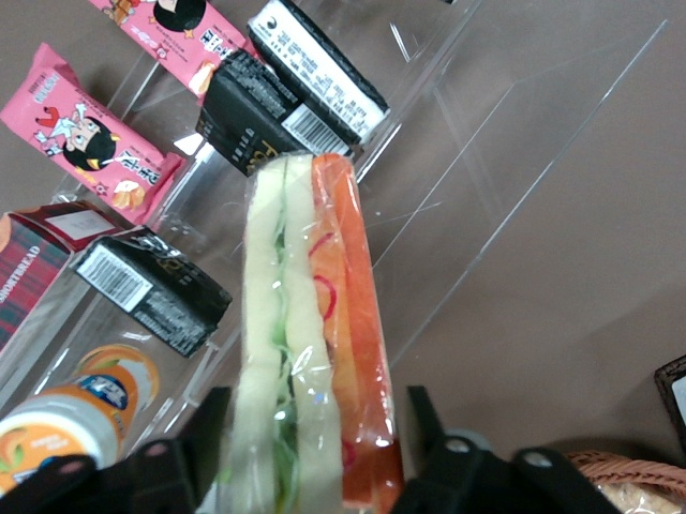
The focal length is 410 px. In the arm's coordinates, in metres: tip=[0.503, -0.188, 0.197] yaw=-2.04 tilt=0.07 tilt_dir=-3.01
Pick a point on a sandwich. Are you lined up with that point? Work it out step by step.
Sandwich: pixel (312, 353)
Going straight down, the gripper lands at: (321, 399)
Error right in the picture ≈ -0.001 m
Error up in the picture ≈ 0.025 m
Picture right, in the arm's axes = (cos(yaw), sin(yaw)) = (cos(-2.04), sin(-2.04)) = (-0.452, -0.892)
Picture up, in the arm's axes = (-sin(yaw), cos(yaw)) = (0.892, -0.452)
Move = error right × picture right + error up × picture up = -0.001 × (-0.452, -0.892) + 0.025 × (0.892, -0.452) = (0.023, -0.010) m
New position = tip + move = (0.503, -0.188) + (0.023, -0.010) = (0.526, -0.198) m
Distance to move = √(0.023² + (-0.010)²) = 0.025 m
Lined up (within 0.02 m)? 0.025 ≥ 0.02, so no
